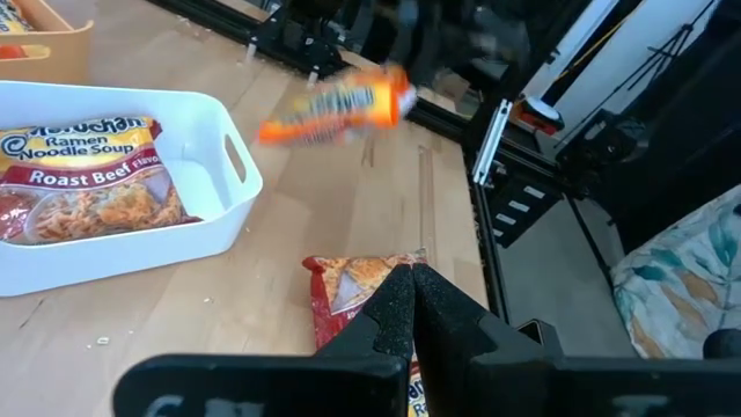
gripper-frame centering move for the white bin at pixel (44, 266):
23 cm left / 6 cm down
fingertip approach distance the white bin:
12 cm
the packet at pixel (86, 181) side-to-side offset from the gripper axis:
22 cm left
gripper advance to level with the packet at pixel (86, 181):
17 cm
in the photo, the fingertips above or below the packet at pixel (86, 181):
below
